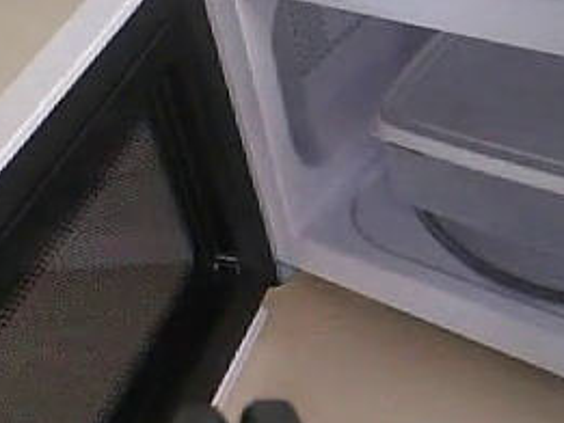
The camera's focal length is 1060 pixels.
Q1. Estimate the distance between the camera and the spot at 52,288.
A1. Around 0.463 m

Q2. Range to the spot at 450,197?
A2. Around 0.616 m

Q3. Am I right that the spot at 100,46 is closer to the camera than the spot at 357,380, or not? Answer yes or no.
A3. Yes

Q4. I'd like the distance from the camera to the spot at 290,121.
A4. Around 0.608 m

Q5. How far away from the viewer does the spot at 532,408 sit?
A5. Around 0.580 m

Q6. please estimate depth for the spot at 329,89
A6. Around 0.648 m

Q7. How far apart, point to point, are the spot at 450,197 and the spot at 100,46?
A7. Around 0.244 m

